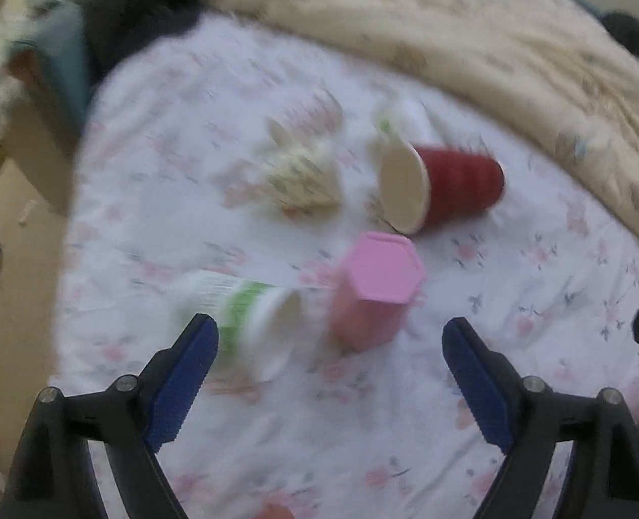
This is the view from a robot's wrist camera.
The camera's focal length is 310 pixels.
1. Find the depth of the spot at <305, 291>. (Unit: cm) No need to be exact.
27 cm
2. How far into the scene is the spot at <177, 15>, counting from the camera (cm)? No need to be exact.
60 cm
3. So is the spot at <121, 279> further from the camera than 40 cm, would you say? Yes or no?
no
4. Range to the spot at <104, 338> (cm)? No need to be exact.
23 cm
